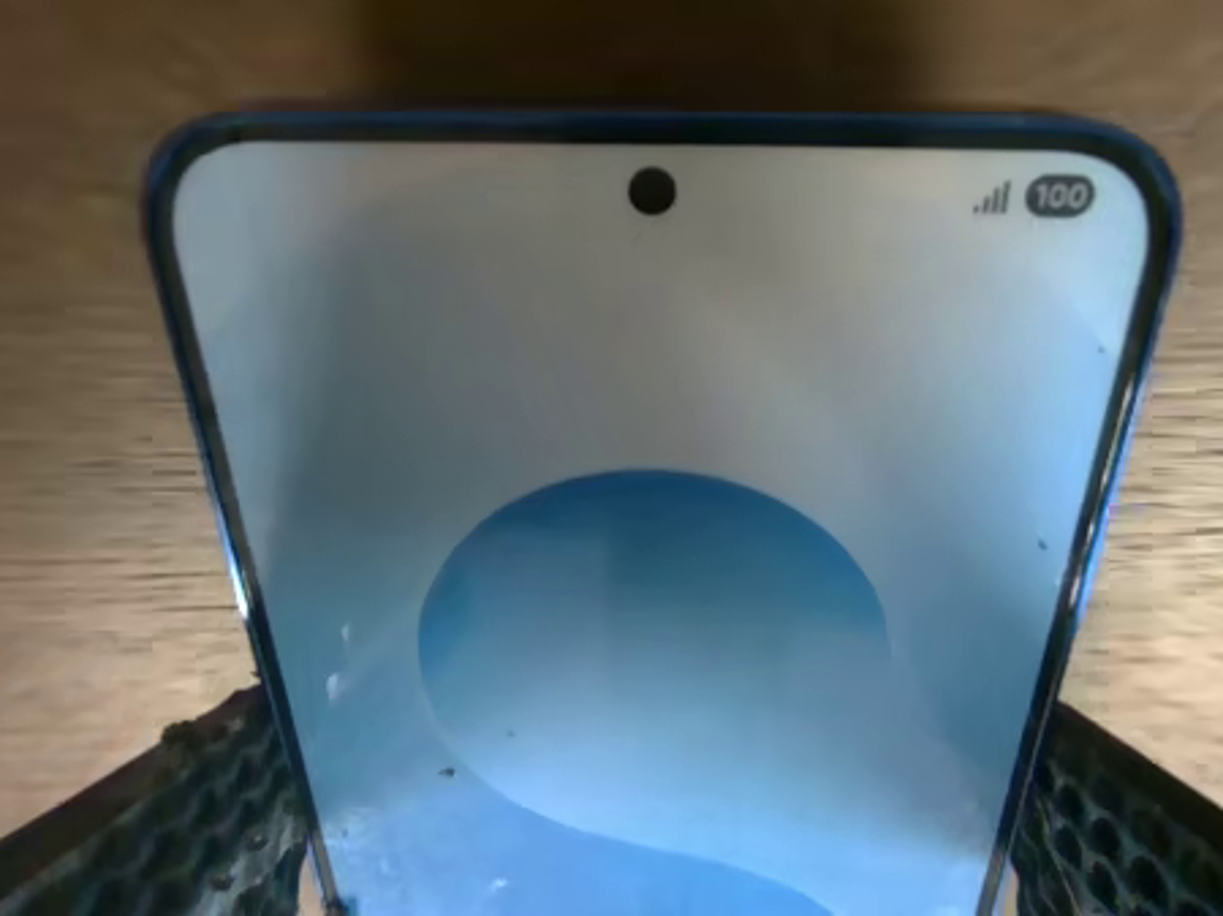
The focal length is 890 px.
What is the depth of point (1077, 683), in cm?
11.4
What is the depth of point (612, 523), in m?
0.075
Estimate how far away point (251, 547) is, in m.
0.077
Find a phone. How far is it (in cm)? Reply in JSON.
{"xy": [664, 384], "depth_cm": 6.9}
